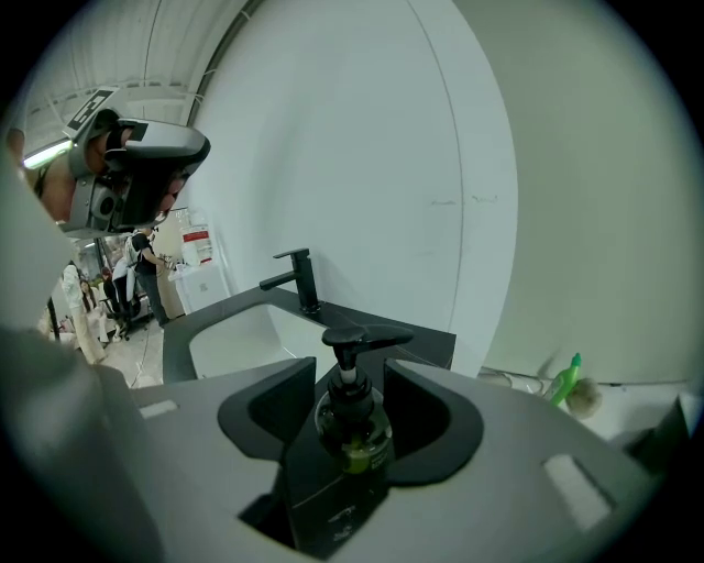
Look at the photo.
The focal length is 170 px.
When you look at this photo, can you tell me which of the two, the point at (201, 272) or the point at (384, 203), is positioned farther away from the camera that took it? The point at (201, 272)
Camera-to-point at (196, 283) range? 986 mm
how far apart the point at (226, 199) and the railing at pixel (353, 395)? Not visible
